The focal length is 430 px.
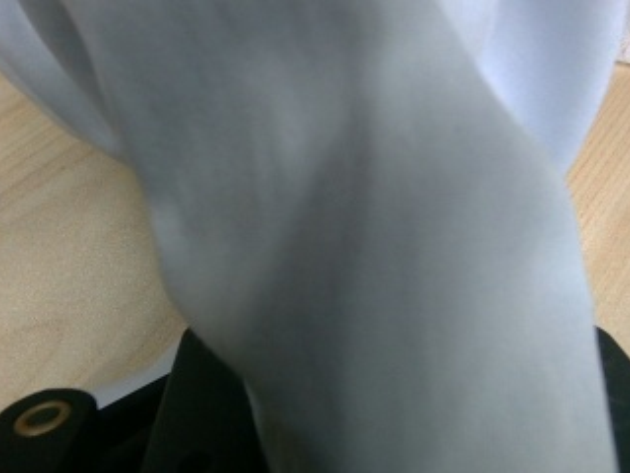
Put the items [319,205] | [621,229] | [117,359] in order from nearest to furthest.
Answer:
[319,205], [117,359], [621,229]

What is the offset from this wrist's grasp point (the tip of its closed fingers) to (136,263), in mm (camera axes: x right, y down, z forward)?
(-61, -1, 1)

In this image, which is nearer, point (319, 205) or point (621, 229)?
point (319, 205)

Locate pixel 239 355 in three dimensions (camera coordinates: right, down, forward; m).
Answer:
(-0.013, 0.021, 0.076)

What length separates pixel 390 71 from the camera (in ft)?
0.286

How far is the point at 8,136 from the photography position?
4.63 inches

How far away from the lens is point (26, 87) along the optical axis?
0.109 meters

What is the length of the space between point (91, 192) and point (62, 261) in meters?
0.020

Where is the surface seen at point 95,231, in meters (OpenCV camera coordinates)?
(-0.058, -0.001, 0.115)

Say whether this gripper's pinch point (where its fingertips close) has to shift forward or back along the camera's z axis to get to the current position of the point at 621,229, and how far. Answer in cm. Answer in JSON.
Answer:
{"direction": "forward", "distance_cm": 2.5}

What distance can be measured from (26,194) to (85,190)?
0.047 ft

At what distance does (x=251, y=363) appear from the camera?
0.243ft

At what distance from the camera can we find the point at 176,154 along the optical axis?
0.091m

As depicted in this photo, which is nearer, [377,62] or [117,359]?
[377,62]

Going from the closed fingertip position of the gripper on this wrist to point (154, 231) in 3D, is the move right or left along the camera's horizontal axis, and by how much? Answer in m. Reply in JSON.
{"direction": "left", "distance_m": 0.056}

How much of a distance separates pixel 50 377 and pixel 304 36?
99mm

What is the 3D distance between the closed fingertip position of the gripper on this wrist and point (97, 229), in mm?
72

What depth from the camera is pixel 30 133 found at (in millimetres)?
119

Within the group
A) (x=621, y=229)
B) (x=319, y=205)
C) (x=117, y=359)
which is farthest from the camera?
(x=621, y=229)

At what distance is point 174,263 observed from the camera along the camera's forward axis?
0.104 metres

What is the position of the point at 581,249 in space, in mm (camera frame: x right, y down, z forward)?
(84, 4, 131)

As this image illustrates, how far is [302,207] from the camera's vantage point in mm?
81

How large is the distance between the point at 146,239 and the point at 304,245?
0.184 ft

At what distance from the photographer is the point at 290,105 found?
0.086 metres

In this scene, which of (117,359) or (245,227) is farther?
(117,359)

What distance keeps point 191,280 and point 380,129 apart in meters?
0.050
